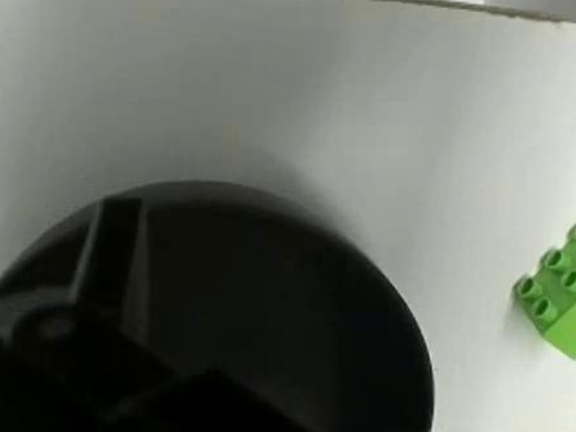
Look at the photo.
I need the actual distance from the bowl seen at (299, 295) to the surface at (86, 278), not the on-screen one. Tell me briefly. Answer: distance from the bowl seen at (299, 295) to the surface at (86, 278) is roughly 22.9 centimetres
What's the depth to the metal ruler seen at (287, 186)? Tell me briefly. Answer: I can't see the metal ruler here.
